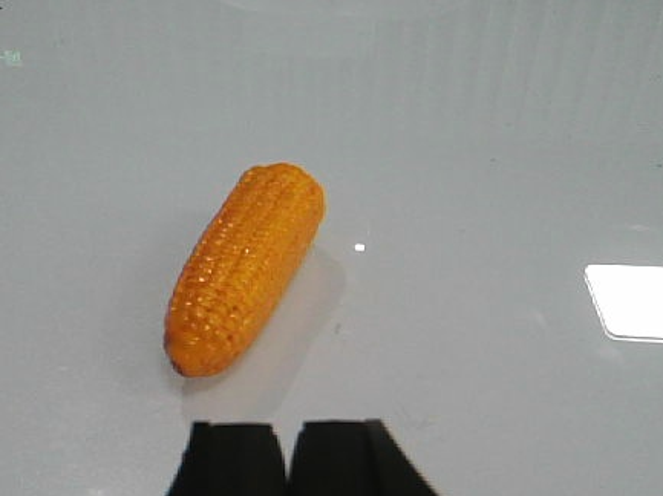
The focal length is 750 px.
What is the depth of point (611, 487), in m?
0.28
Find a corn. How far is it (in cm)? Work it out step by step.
Location: (236, 276)
Edges: (196, 245), (282, 294)
Size in the image = sqrt((282 - 196)**2 + (294 - 245)**2) = 99 px
Actual size ~ 4.5 cm
Distance from the camera = focal length * actual size / size in the image = 750 * 4.5 / 99 = 34.1 cm
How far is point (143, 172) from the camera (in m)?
0.47
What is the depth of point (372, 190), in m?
0.45
